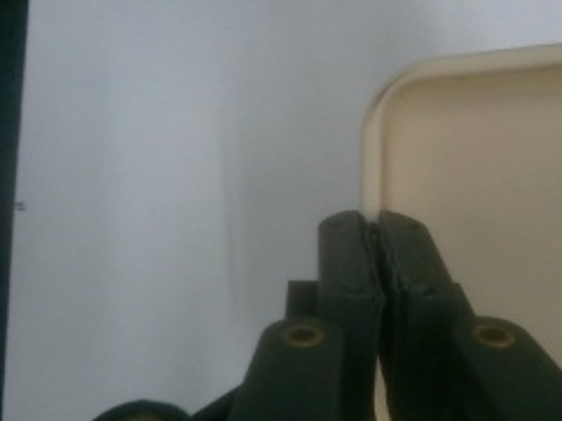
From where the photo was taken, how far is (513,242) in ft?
0.517

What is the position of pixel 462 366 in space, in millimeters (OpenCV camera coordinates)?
(24, 21, 66)

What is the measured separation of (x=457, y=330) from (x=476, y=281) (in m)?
0.098

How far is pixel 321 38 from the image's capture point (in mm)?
201

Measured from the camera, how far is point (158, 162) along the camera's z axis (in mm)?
181

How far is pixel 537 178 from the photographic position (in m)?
0.157

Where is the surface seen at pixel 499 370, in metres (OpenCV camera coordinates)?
(0.028, 0.020, 0.062)

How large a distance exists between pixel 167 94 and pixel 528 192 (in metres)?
0.129

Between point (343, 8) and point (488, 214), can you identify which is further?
point (343, 8)

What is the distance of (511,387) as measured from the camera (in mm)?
59

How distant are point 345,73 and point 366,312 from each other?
0.450ft

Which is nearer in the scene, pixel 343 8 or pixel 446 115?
pixel 446 115

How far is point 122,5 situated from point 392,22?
4.15 inches

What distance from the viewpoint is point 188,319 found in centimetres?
16.8

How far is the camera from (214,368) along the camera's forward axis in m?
0.164

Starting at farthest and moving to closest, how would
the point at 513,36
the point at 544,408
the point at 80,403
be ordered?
the point at 513,36
the point at 80,403
the point at 544,408

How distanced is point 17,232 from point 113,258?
31mm

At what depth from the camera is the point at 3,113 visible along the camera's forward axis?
24.0cm

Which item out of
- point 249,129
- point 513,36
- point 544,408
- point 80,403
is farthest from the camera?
point 513,36

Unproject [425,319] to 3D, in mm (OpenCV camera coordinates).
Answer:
(22, 17, 76)

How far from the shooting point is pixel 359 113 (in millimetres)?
194

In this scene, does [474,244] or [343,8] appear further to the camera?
[343,8]

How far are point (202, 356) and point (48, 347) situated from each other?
0.047 metres
